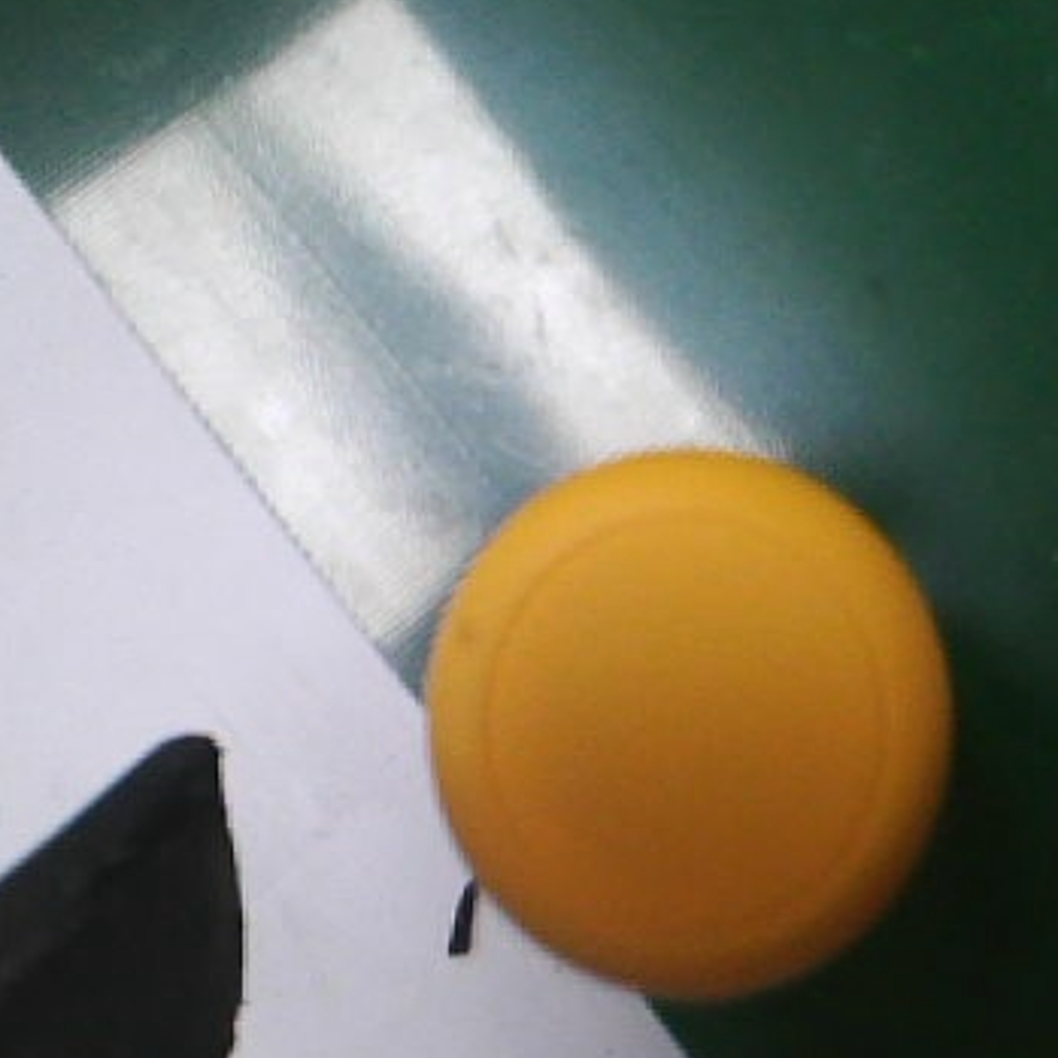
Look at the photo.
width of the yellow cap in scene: 0.037 m
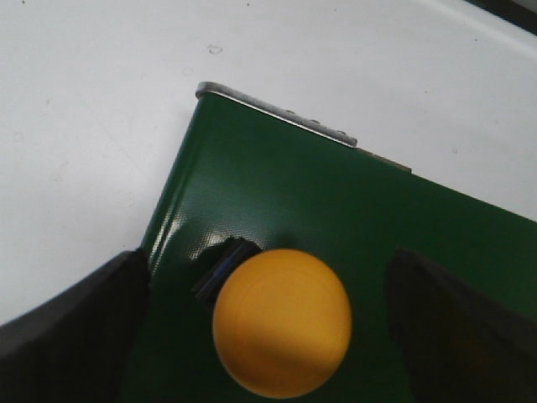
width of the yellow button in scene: 0.042 m
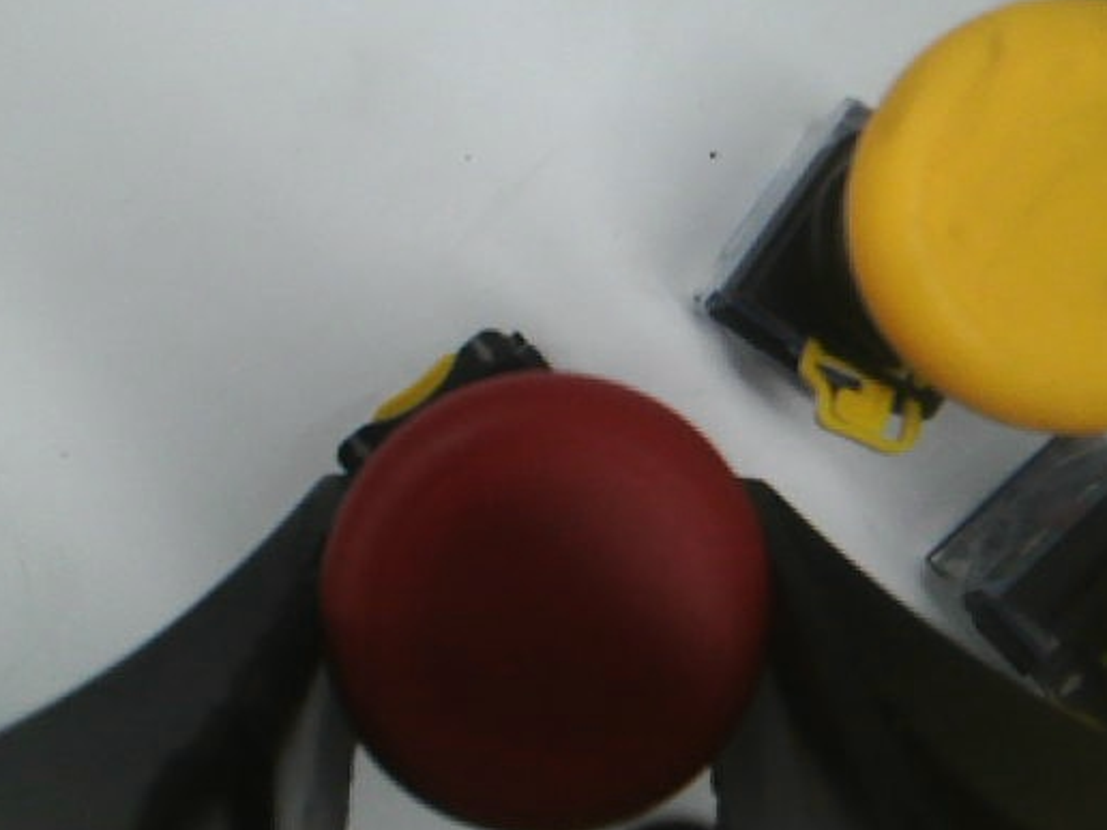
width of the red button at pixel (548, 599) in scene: 0.040 m
